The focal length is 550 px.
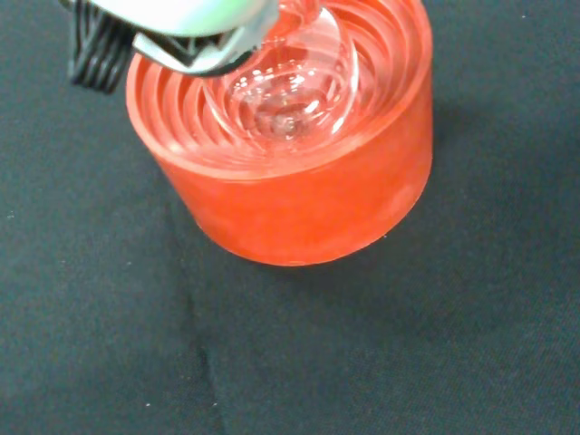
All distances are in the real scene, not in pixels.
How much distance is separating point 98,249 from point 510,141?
5.98 inches

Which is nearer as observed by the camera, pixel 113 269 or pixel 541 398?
pixel 541 398

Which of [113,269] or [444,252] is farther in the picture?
[113,269]

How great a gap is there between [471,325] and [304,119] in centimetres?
7.9

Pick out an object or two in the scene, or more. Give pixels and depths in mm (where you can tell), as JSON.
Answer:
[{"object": "clear flask", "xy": [294, 86]}, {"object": "stand", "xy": [299, 194], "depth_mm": 150}]

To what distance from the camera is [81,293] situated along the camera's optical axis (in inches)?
7.65

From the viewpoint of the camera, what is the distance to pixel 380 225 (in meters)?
0.18

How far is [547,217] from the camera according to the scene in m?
0.17

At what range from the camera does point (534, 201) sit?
0.18 metres

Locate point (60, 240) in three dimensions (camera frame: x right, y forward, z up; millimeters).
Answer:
(-87, 210, -8)

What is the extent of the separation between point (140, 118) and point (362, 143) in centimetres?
6.7

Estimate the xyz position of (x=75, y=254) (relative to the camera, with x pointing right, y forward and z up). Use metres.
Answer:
(-0.080, 0.205, -0.013)

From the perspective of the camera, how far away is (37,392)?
0.18 meters

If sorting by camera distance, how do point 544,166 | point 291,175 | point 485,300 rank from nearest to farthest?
point 291,175 < point 485,300 < point 544,166

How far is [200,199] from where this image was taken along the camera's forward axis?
0.17 metres

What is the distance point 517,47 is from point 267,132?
11.2 cm

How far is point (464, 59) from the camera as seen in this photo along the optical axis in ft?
0.72

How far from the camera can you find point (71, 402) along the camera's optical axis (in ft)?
0.57
